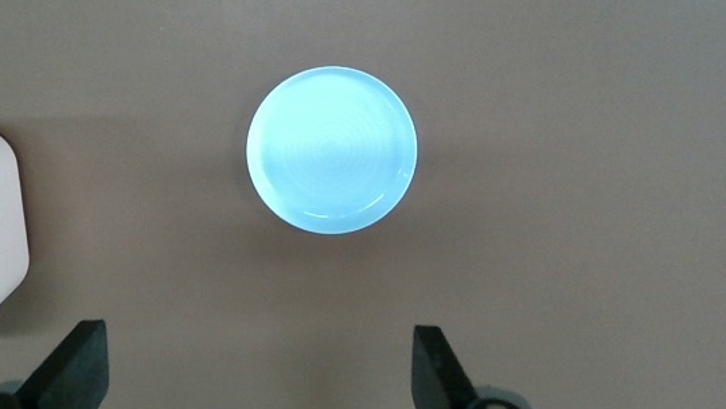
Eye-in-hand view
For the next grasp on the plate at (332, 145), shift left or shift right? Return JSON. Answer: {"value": "right"}
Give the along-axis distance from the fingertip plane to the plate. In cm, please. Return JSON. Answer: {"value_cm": 42.1}
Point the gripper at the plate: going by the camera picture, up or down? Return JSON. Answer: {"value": "up"}
